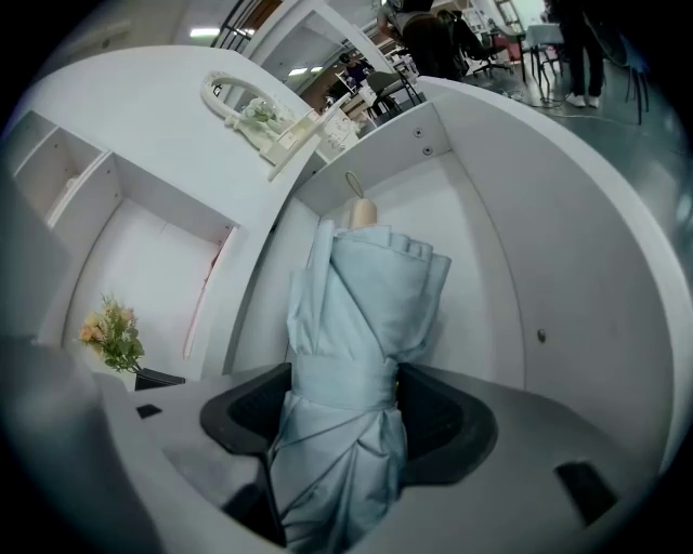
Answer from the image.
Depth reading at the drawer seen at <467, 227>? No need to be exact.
5 inches

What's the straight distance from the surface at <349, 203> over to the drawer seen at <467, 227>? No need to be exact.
9 inches

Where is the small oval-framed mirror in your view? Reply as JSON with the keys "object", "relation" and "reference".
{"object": "oval-framed mirror", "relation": "on", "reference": "white furniture surface"}

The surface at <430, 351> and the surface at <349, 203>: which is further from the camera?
the surface at <349, 203>

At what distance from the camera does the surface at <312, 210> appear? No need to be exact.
13 inches

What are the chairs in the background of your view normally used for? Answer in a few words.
Sitting on.

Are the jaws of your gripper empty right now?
No, they are holding something.

